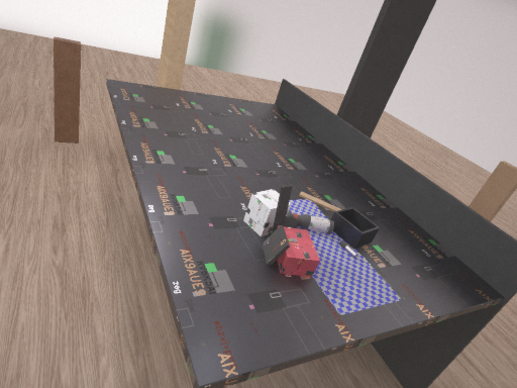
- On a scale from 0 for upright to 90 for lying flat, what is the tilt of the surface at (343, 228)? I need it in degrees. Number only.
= 0
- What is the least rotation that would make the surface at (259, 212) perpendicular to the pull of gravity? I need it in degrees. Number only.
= 90
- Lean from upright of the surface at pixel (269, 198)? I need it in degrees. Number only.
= 90
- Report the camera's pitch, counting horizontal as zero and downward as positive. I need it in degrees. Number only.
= 29
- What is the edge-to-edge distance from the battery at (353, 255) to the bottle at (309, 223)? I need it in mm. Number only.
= 40
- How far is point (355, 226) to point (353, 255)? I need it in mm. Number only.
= 169
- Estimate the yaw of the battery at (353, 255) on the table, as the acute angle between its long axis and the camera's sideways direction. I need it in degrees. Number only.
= 54
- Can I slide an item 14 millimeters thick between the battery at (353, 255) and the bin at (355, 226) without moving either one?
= yes
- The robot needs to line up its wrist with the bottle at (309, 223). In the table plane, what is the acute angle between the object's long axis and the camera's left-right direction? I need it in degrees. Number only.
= 1
